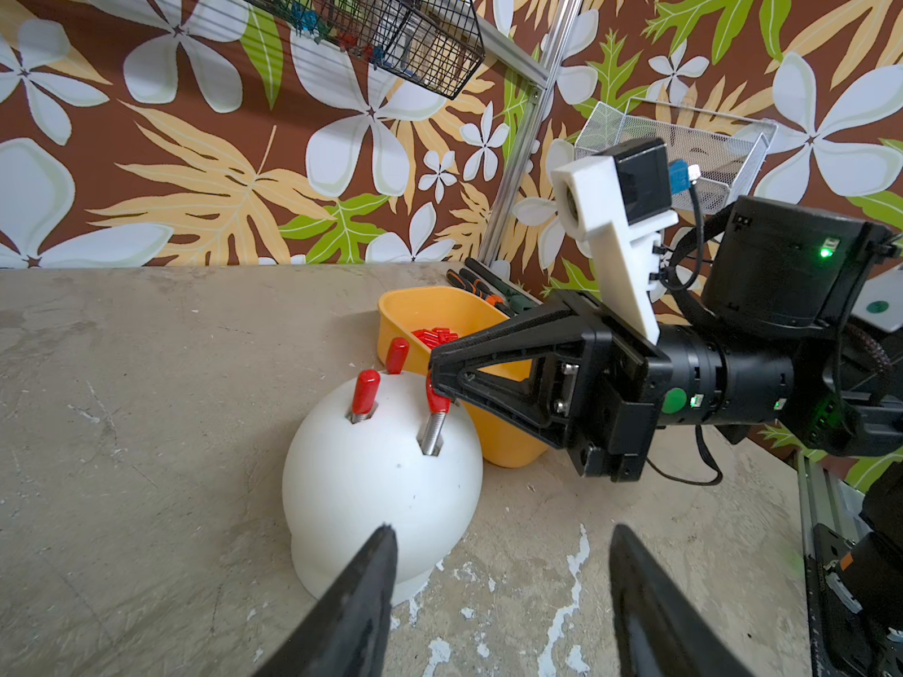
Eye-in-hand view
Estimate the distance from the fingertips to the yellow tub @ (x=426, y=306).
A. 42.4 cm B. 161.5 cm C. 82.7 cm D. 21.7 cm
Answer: A
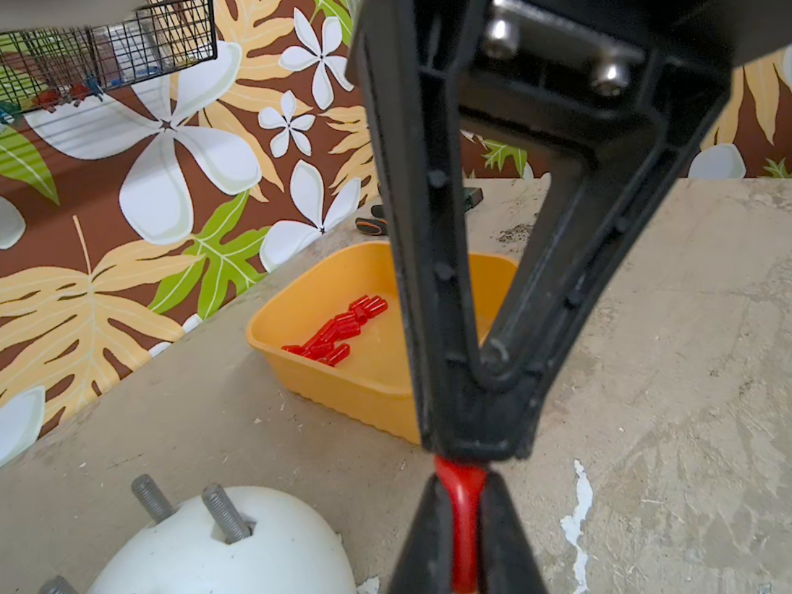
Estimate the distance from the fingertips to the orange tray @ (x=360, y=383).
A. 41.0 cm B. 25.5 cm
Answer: B
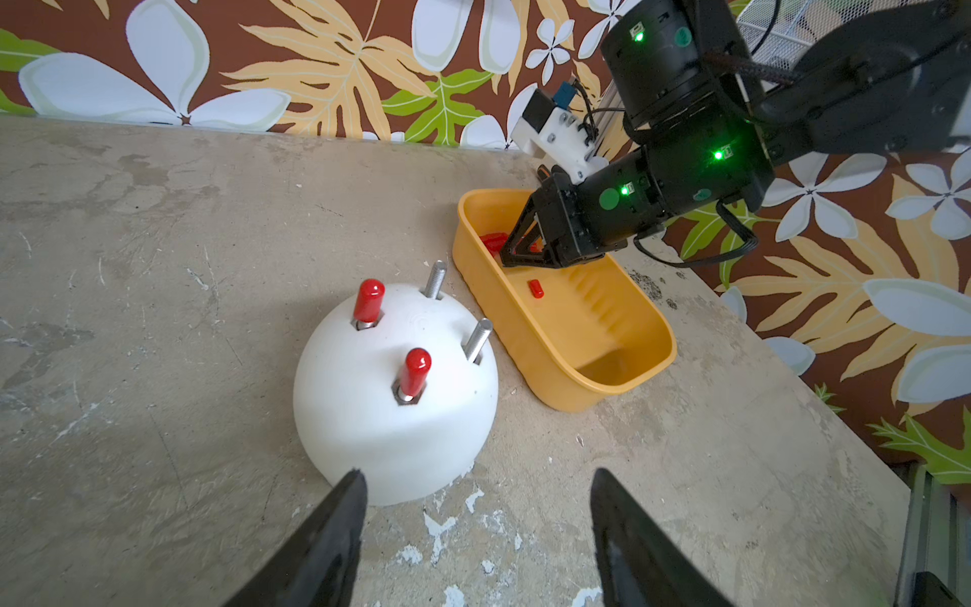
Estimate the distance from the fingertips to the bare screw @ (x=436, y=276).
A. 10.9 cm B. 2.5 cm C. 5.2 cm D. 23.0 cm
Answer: A
